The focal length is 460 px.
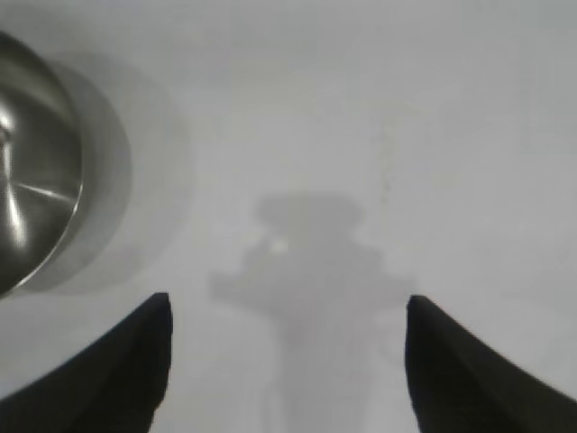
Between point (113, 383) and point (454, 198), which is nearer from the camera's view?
point (113, 383)

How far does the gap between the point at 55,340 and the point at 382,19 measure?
0.389 m

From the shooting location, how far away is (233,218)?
0.392 meters

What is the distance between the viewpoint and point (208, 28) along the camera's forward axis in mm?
410

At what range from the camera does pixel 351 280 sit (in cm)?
38.4

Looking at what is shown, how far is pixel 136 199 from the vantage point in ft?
1.303

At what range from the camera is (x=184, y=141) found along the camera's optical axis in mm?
401

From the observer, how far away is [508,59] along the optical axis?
0.397 metres

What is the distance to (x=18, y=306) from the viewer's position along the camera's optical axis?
0.391 m

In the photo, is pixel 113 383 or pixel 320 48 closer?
pixel 113 383

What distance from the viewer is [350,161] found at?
39.4 cm

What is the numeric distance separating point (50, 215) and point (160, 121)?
0.119m

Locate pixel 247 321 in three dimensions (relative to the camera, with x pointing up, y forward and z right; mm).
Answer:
(-95, 383, -36)

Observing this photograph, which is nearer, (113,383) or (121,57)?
(113,383)

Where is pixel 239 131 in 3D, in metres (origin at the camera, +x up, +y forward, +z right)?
(0.065, 0.400, -0.045)

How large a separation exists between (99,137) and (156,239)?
0.336ft

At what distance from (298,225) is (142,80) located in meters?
0.186

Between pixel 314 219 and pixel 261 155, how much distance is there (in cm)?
7.2

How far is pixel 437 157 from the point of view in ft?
1.283

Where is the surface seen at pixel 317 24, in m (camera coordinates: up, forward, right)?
(0.159, 0.406, 0.023)

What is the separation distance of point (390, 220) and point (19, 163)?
317 mm
